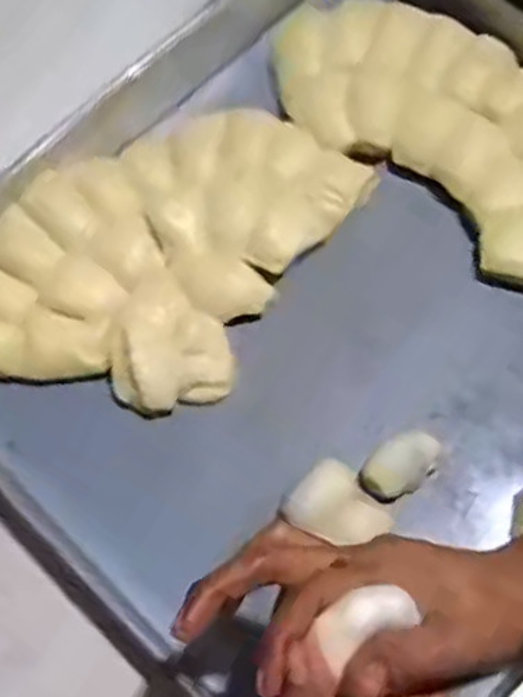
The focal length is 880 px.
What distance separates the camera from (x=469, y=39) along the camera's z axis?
650 mm

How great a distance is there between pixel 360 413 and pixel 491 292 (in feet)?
0.402

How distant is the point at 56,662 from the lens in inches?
21.31

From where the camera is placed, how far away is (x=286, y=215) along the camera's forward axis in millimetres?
615

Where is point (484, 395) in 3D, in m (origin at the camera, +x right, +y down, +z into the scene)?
(0.144, 0.031, 0.558)

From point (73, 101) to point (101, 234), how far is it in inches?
10.29

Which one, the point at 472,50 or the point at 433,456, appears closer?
the point at 433,456

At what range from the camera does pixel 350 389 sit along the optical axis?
0.571 metres

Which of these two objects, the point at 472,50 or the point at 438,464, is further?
the point at 472,50

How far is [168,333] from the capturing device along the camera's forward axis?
0.578 meters

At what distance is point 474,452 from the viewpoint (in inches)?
21.40

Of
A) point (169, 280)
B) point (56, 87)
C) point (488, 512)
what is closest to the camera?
point (488, 512)

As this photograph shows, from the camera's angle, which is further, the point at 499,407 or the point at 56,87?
the point at 56,87

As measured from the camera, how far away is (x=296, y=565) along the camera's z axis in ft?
1.156

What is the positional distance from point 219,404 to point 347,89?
242 mm

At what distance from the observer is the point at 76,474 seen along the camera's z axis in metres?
0.568

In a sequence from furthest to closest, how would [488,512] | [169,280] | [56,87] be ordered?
1. [56,87]
2. [169,280]
3. [488,512]

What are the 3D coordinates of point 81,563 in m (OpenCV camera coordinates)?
(-0.112, 0.135, 0.542)

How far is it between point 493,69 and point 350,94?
0.100 meters

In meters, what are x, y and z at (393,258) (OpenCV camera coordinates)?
(0.090, -0.059, 0.604)

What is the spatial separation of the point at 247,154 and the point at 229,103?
0.038m

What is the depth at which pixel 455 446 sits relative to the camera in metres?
0.545

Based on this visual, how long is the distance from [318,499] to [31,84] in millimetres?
484
